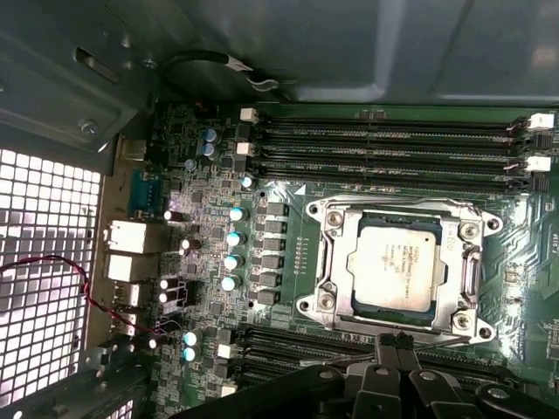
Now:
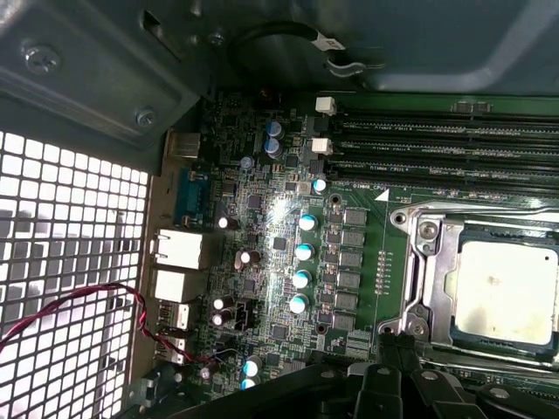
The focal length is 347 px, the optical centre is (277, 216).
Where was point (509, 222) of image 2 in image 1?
[399, 210]
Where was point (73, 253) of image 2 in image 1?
[29, 236]
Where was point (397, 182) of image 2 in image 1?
[312, 178]
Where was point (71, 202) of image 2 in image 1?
[26, 195]
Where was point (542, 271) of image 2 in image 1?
[423, 250]
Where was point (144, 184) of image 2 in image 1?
[97, 182]
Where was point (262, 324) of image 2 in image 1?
[202, 301]
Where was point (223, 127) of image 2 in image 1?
[171, 134]
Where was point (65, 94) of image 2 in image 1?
[14, 112]
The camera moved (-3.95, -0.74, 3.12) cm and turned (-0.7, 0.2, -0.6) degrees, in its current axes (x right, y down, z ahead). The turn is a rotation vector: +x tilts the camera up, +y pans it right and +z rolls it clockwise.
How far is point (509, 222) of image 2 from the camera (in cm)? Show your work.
Same point in image 1: (399, 210)
Lens distortion: small
Corrected for the turn = (399, 210) rotated by (0.7, -0.2, 0.6) degrees = (398, 207)
Parallax in x = 398 - 509 = -111 px
Pixels from centre = 398 - 277 = 121 px
Depth = (focal length · move right - pixels from centre · move ahead) / parallax = (347 · (-3.95) - 121 · 3.12) / (-111) = (-1370.65 - 377.52) / (-111) = -1748.17 / (-111) = 15.7 cm
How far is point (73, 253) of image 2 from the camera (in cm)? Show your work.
Same point in image 1: (29, 236)
Lens distortion: small
Corrected for the turn = (29, 236) rotated by (0.7, -0.2, 0.6) degrees = (27, 229)
Parallax in x = 27 - 73 = -46 px
Pixels from centre = 27 - 277 = -250 px
Depth = (focal length · move right - pixels from centre · move ahead) / parallax = (347 · (-3.95) - (-250) · 3.12) / (-46) = (-1370.65 - (-780)) / (-46) = -590.65 / (-46) = 12.8 cm
